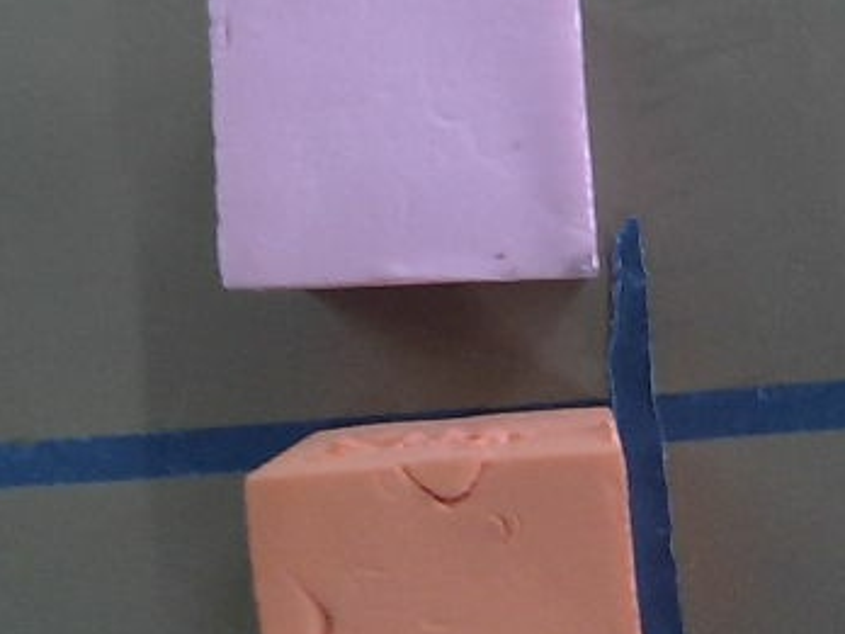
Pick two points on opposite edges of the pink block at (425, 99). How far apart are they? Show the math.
Physical span ≈ 6.0 cm
Edges: (213, 112), (584, 91)
Apparent span = √((584 − 213)² + (112 − 91)²) = 372 px
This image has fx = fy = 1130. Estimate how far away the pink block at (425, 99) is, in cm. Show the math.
Depth = focal length × physical span ÷ apparent span = 1130 × 6.0 ÷ 372 = 18.2 cm
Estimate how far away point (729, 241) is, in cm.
23.1
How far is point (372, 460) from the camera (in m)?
0.177
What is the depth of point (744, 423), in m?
0.227
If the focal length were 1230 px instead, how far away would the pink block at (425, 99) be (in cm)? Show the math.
Depth = focal length × physical span ÷ apparent span = 1230 × 6.0 ÷ 372 = 19.8 cm
